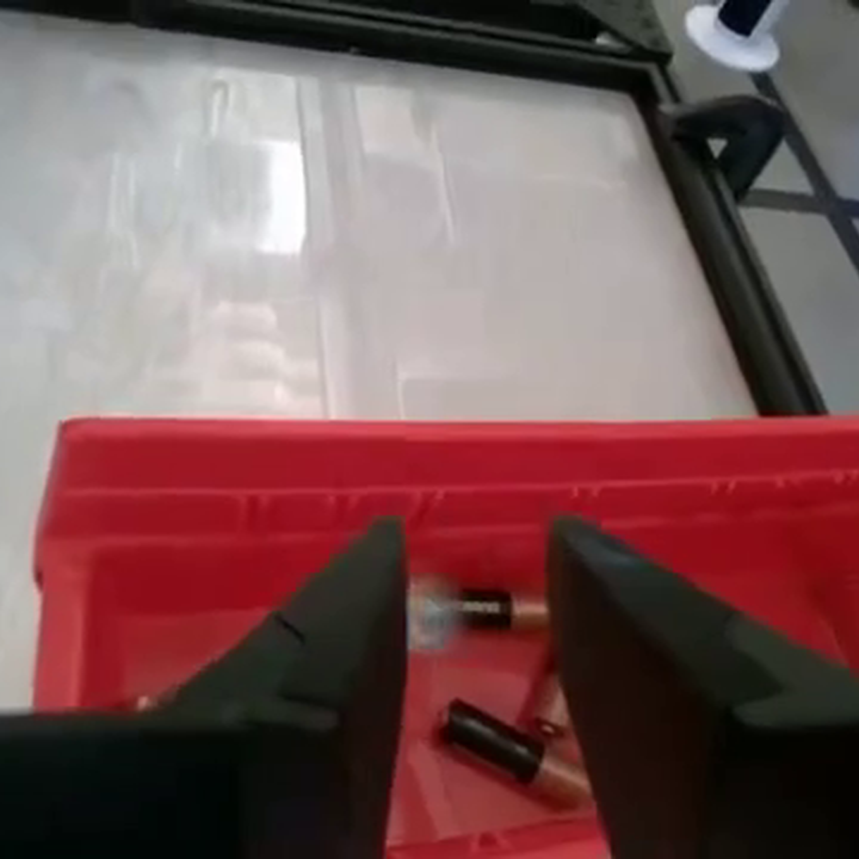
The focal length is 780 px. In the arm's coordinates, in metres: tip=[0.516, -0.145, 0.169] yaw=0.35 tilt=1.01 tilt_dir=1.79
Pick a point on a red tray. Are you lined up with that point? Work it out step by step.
Red tray: at (788, 516)
Spot straight below the gripper: (328, 789)
Offset right in the picture: about 0.146 m
Offset up in the picture: about 0.081 m
Picture right, in the arm's axes = (cos(yaw), sin(yaw)) = (cos(0.35), sin(0.35)) = (0.939, 0.343)
Picture up, in the arm's axes = (-sin(yaw), cos(yaw)) = (-0.343, 0.939)
Move = offset right * picture right + offset up * picture up = 0.146 * (0.939, 0.343) + 0.081 * (-0.343, 0.939) = (0.109, 0.126) m
Goal = tip + move = (0.516, -0.145) + (0.109, 0.126) = (0.625, -0.019) m
Distance to move = sqrt(0.109^2 + 0.126^2) = 0.167 m
Lined up (within 0.02 m)? 0.167 >= 0.02, so no
